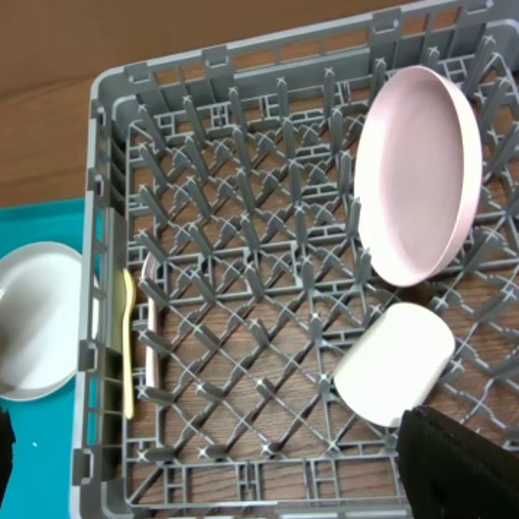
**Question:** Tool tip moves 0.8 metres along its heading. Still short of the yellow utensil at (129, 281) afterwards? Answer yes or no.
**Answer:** No

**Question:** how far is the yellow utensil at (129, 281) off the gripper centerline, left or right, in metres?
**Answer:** From here, 0.085 metres left.

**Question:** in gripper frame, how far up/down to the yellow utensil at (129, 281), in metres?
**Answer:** Shift 0.166 metres down.

